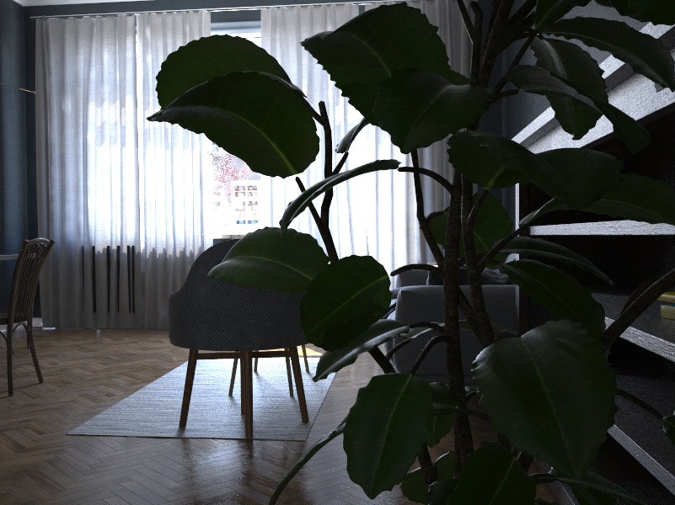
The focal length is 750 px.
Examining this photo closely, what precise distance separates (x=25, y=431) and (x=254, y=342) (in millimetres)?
1065

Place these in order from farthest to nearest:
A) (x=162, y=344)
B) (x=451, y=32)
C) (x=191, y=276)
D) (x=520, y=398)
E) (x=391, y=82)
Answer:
(x=451, y=32) > (x=162, y=344) > (x=191, y=276) > (x=391, y=82) > (x=520, y=398)

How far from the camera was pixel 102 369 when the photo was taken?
15.0 feet

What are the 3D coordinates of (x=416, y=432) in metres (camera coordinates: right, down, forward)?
(0.08, 0.18, 0.75)

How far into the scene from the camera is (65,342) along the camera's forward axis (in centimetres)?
572

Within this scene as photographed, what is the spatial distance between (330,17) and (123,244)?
2.66m

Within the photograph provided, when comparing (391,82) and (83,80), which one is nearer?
(391,82)

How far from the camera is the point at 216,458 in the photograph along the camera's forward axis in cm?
273

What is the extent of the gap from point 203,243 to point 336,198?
4.01 feet

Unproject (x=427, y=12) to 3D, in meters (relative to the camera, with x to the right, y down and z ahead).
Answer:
(0.75, -2.01, 6.29)

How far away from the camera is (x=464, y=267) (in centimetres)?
348

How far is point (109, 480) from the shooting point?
8.13ft

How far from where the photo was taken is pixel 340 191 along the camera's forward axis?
20.7 ft

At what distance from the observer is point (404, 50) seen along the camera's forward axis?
0.87 meters

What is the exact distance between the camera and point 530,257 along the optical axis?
2.98 metres

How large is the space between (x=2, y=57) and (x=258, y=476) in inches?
208

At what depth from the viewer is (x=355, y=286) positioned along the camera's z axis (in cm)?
87

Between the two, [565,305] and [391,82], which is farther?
[565,305]

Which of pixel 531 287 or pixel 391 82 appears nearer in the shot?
pixel 391 82

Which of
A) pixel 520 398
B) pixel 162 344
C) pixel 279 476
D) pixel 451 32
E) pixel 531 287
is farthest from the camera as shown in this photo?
pixel 451 32

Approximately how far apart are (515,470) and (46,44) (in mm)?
6765

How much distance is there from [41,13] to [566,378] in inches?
281

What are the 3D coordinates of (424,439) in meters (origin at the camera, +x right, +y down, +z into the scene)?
(0.09, 0.19, 0.75)
